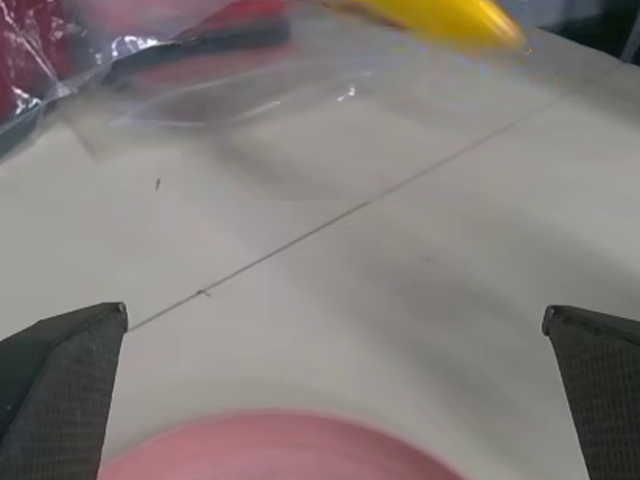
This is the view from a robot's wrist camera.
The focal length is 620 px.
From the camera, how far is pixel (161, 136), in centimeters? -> 44.2 cm
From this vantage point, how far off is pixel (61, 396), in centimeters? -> 7.3 cm
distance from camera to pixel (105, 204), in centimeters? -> 37.4 cm
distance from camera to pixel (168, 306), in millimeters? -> 312 mm
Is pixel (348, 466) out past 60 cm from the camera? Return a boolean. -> false
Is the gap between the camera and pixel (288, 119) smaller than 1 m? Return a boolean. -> true
